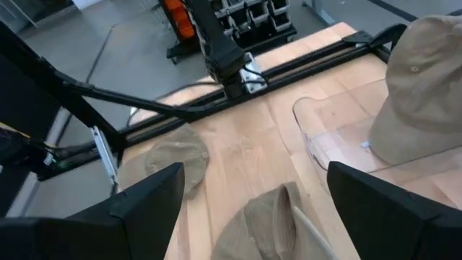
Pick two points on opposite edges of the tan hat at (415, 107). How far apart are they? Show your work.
True size: about 20.8 cm
Opposite edges: (415, 21), (415, 158)
Size in pixels = 158 - 21 = 137 px
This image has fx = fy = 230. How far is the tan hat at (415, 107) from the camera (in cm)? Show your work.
Distance = focal length * true size / size in pixels = 230 * 20.8 / 137 = 34.9 cm
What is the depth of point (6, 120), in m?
2.045
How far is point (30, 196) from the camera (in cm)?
187.3
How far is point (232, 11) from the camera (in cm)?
196.5
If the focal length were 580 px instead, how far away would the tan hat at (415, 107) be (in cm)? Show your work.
Distance = focal length * true size / size in pixels = 580 * 20.8 / 137 = 88.1 cm
